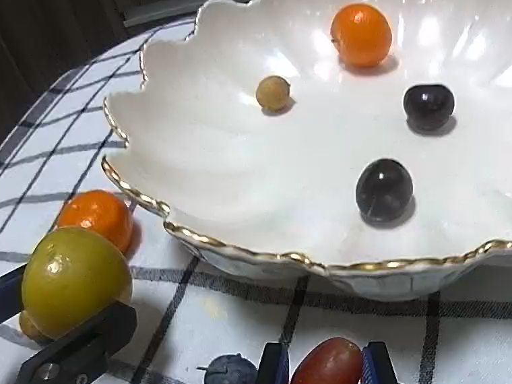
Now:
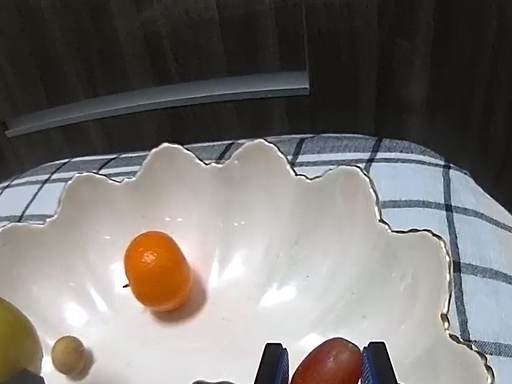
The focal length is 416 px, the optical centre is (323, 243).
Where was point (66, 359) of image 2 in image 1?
[272, 91]
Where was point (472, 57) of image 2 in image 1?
out of view
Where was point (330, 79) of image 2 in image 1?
out of view
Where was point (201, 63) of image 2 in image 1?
out of view
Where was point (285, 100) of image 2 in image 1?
out of view
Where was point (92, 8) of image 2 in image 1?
out of view
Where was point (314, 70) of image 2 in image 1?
out of view
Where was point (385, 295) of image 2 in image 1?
out of view
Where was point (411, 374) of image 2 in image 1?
out of view
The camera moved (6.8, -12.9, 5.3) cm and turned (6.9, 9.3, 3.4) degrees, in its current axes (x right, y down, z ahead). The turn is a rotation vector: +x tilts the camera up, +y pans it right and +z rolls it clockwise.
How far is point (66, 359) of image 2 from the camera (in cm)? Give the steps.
Same point in image 1: (272, 91)
Lens distortion: too large to triangulate
Estimated depth ≈ 19.7 cm
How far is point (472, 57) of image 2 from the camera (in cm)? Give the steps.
Same point in image 1: out of view, so can't triangulate
Estimated depth ≈ 54.6 cm
